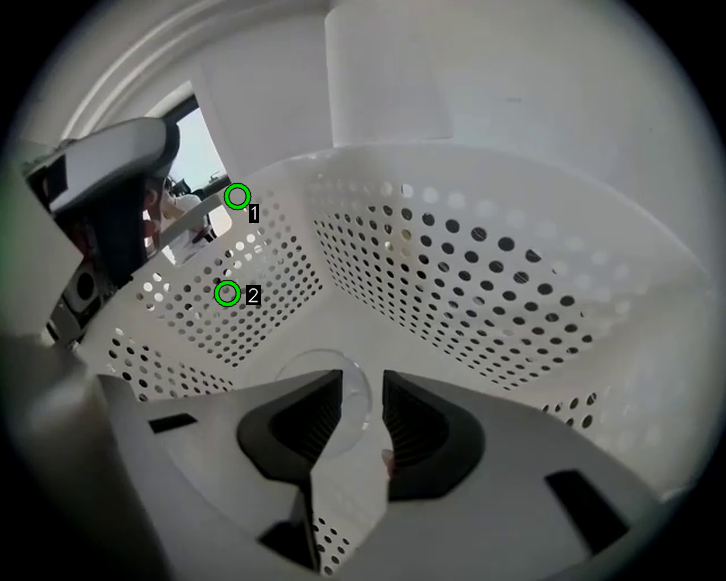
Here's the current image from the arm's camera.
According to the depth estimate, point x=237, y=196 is 14.7cm from the camera.
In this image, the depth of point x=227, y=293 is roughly 17.8cm.
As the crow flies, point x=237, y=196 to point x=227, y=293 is 11.4cm.
